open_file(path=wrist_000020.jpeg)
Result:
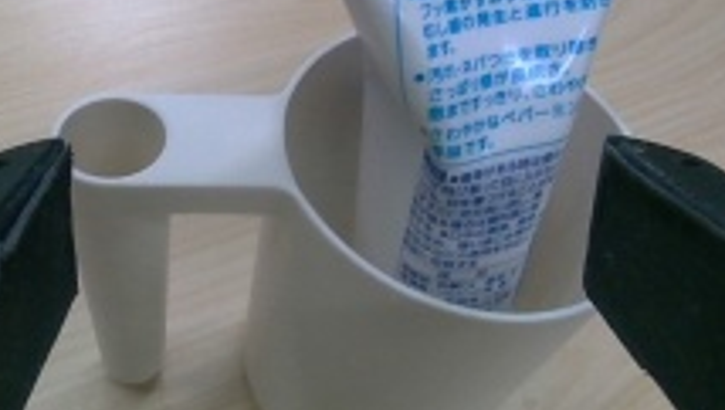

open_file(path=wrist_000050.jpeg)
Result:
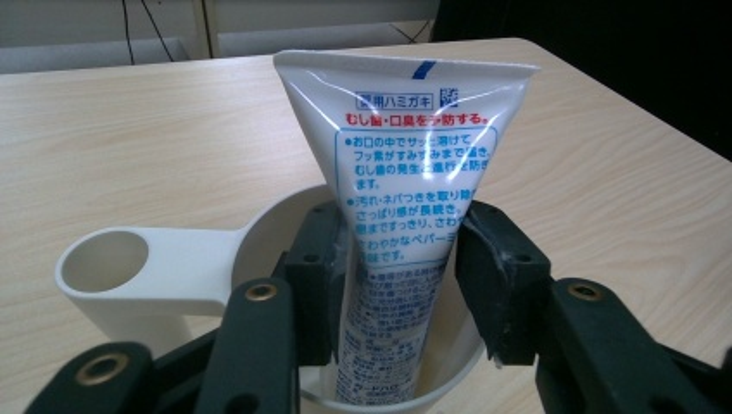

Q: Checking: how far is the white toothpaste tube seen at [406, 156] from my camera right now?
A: About 83 mm.
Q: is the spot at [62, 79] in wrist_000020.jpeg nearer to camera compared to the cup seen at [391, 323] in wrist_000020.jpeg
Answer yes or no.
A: No.
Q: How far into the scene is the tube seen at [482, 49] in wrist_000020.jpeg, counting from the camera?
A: Estimated at 122 mm.
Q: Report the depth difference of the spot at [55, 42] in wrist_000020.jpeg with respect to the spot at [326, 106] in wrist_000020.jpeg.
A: The gap is 111 mm.
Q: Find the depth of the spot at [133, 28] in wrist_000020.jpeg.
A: Approximately 287 mm.
